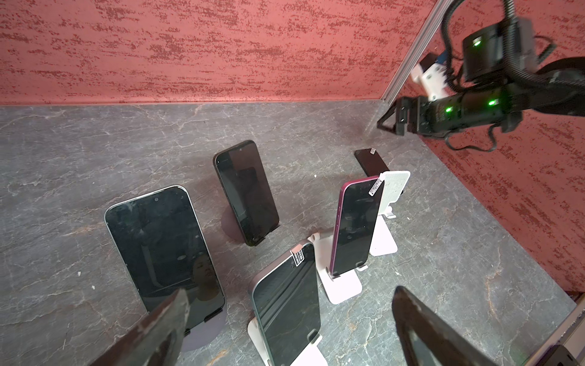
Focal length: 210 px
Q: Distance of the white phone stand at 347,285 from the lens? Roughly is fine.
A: Approximately 35cm
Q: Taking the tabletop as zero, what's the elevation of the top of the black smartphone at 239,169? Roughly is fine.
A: Approximately 14cm
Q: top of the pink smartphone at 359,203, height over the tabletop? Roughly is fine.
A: Approximately 17cm
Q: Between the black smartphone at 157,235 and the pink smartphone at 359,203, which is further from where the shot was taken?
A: The pink smartphone
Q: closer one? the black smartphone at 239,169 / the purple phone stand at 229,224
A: The black smartphone
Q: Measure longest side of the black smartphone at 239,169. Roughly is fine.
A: Approximately 14cm
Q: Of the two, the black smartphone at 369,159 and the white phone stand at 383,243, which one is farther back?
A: The black smartphone
